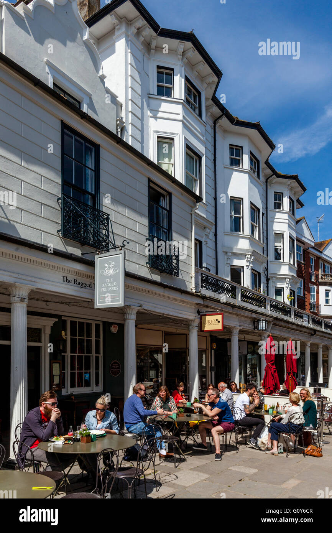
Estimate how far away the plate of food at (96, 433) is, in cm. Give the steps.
Edge pixels: (89, 431), (106, 434)
Real size: about 27.1 cm
Size in pixels = sqrt((106 - 89)^2 + (434 - 431)^2) = 17 px
Focal length: about 450 px
Distance from the camera = focal length * real size / size in pixels = 450 * 27.1 / 17 = 717.4 cm
